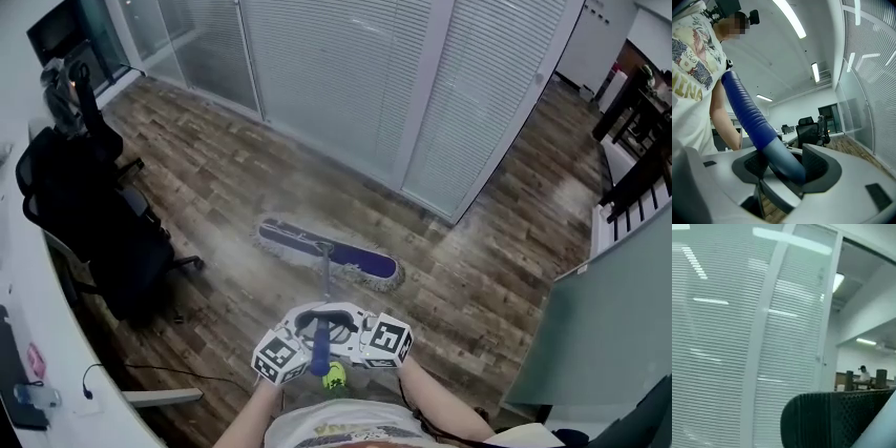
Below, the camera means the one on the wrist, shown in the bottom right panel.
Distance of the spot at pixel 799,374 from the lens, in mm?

around 1170 mm

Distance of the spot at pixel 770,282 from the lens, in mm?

around 1300 mm

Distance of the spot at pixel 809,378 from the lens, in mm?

around 1167 mm

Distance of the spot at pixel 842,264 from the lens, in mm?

around 3368 mm

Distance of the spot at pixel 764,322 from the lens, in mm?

around 1235 mm

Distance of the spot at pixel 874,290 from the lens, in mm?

around 3125 mm

